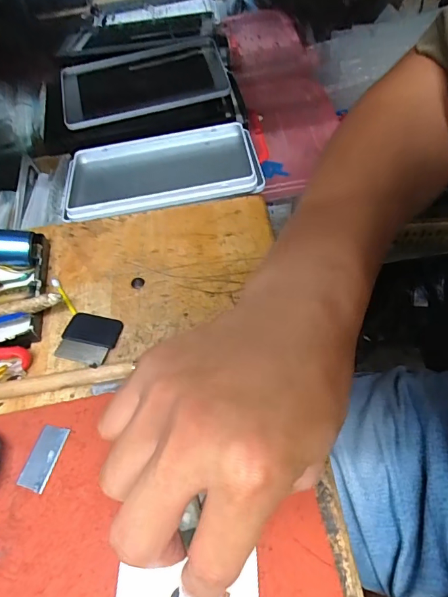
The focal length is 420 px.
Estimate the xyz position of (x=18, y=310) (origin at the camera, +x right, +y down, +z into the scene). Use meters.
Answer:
(-0.145, 0.009, 0.297)

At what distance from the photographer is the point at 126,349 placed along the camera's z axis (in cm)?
30.2

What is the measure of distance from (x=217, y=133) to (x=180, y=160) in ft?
0.152

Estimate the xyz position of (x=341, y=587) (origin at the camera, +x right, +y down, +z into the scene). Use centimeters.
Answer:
(5.9, 14.6, 21.2)

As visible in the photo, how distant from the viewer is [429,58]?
0.862 feet

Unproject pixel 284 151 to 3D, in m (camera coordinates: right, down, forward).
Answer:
(0.068, -0.163, 0.467)

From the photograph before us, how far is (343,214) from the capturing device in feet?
0.736

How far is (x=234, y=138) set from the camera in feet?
1.427

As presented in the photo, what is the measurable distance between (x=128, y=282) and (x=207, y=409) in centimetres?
20.3

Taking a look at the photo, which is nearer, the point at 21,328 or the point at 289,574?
the point at 289,574

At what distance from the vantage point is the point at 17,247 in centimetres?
33.0

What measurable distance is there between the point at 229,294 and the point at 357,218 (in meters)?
0.126

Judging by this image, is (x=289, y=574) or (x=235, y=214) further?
(x=235, y=214)

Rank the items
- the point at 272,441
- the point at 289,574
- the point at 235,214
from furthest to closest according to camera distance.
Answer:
the point at 235,214, the point at 289,574, the point at 272,441

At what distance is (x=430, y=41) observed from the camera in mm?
271

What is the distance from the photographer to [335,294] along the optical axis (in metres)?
0.193

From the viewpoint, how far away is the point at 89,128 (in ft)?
1.383

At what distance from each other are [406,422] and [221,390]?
31.9 centimetres

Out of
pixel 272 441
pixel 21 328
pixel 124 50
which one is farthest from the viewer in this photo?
pixel 124 50

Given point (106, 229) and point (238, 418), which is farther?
point (106, 229)

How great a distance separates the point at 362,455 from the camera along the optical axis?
408mm

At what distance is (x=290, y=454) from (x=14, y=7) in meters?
0.702

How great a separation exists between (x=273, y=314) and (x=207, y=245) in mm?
174
